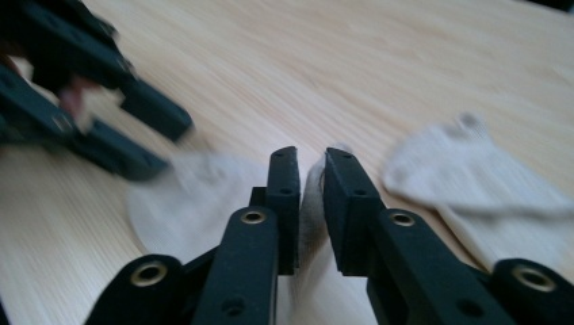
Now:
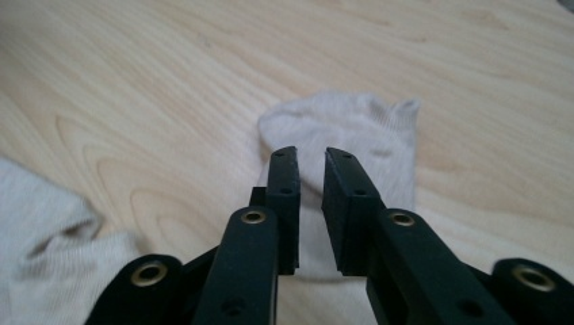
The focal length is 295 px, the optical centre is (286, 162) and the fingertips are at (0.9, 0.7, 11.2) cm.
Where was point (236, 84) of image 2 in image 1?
[343, 116]
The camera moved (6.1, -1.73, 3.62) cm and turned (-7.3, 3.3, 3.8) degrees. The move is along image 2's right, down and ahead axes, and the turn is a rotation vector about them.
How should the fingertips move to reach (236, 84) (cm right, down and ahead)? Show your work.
In image 1: (343, 116)
Lens distortion: small
Corrected for the turn = (343, 116) rotated by (7.3, -3.3, -3.8) degrees = (322, 74)
Disparity in x = 322 - 236 = 86 px
Pixels from centre = 322 - 286 = 36 px
Depth = (focal length * move right - pixels from centre * move ahead) / disparity = (295 * 6.1 - 36 * 3.62) / 86 = (1799.5 - 130.32) / 86 = 1669.18 / 86 = 19.4 cm
Right of the camera = (x - centre x) * depth / focal length = (236 - 286) * 19.4 / 295 = -3.3 cm
Down from the camera = (y - centre y) * depth / focal length = (84 - 162) * 19.4 / 295 = -5.1 cm
From the fingertips = (right, down, depth) - fingertips = (-3.3, -5.1, 19.4) - (0.9, 0.7, 11.2) = (-4.2, -5.8, 8.2) cm
Would the fingertips close on that exact spot? no
